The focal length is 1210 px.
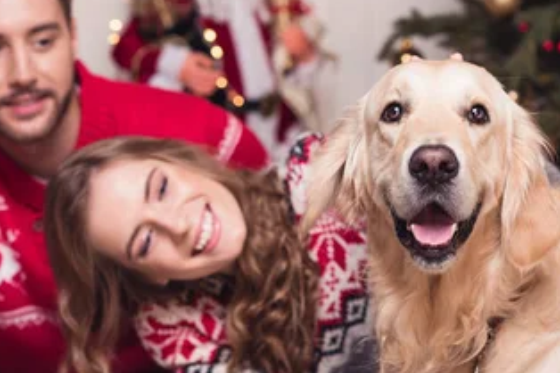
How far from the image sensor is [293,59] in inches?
134

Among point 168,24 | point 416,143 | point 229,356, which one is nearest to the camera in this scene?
point 416,143

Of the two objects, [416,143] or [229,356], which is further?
[229,356]

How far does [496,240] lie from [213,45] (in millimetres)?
2053

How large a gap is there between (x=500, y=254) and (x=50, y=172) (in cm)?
88

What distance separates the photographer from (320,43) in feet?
12.0

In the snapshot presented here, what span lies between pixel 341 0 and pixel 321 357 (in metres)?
2.28

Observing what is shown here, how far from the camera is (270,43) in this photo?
3.42 metres

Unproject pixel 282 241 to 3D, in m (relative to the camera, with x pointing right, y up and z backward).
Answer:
(0.00, -0.08, -1.69)

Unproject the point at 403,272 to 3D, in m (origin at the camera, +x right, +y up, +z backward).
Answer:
(0.14, -0.10, -1.38)

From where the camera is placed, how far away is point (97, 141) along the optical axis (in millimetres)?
1766

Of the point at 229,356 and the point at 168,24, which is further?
the point at 168,24

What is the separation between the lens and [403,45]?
3.06m

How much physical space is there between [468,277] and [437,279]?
1.4 inches

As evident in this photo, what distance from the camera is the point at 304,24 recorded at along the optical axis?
3641 millimetres

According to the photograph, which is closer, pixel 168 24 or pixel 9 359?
pixel 9 359

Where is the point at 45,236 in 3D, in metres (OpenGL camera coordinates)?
(-0.33, -0.07, -1.71)

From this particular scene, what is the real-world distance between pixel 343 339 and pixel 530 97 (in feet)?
3.91

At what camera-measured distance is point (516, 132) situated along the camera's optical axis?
1335 mm

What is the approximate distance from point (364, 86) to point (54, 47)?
6.71ft

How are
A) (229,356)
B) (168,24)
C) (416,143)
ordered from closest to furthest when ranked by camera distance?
(416,143) < (229,356) < (168,24)

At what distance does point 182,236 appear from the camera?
160cm

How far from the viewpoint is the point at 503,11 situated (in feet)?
9.28
